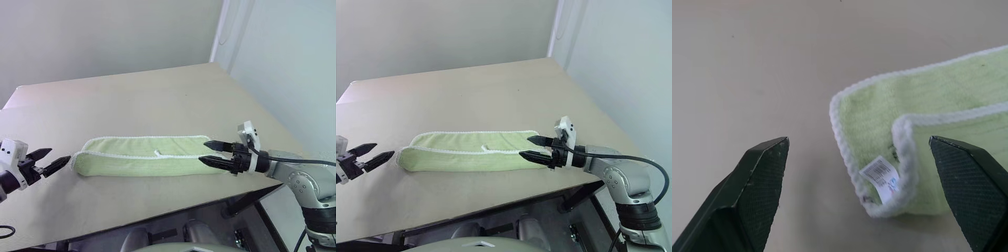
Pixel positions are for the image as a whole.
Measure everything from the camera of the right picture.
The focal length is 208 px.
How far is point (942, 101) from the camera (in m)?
0.164
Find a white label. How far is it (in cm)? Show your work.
Pixel: (880, 178)
Edge pixels: (870, 162), (894, 193)
Size in pixels = sqrt((894 - 870)^2 + (193 - 162)^2) = 39 px
Actual size ≈ 2.3 cm
Distance from the camera = focal length * actual size / size in pixels = 208 * 2.3 / 39 = 12.3 cm
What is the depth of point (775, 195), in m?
0.084
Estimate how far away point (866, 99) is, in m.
0.162
